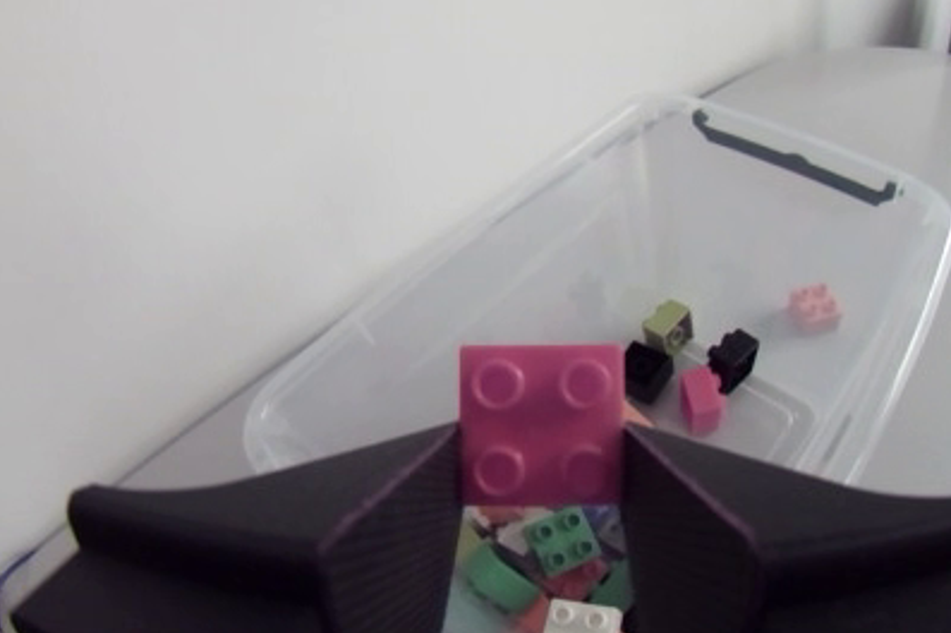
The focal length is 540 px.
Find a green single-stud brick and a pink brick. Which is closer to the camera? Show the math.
Green single-stud brick: pixel (667, 327), depth ~ 36.1 cm
Pink brick: pixel (544, 392), depth ~ 10.0 cm
Comparison: 10.0 < 36.1
Closer to the camera: pink brick
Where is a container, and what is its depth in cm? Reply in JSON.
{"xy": [703, 209], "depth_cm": 31.9}
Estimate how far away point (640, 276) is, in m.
0.356
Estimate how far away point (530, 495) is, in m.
0.097
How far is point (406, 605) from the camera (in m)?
0.065
